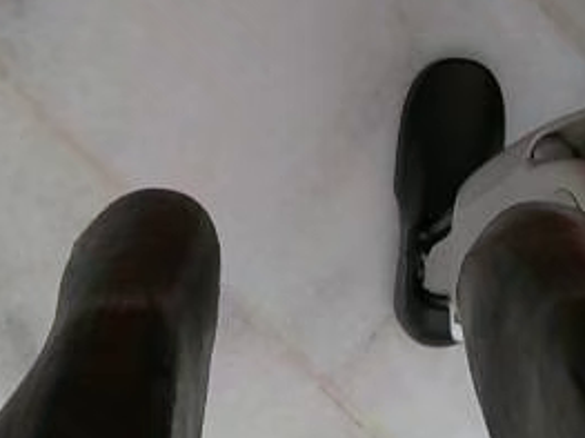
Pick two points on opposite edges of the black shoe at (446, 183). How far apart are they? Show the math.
Actual span ≈ 19.6 cm
Edge pixels: (429, 343), (460, 60)
Span in the image = sqrt((460 - 429)^2 + (343 - 60)^2) = 285 px
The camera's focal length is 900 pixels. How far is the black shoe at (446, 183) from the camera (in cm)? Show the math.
Distance = focal length * actual span / span in the image = 900 * 19.6 / 285 = 61.9 cm
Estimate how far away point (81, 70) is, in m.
0.644
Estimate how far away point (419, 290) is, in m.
0.608
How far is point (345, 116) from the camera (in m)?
0.636
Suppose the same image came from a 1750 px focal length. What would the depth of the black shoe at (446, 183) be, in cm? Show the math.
Distance = focal length * actual span / span in the image = 1750 * 19.6 / 285 = 120.4 cm
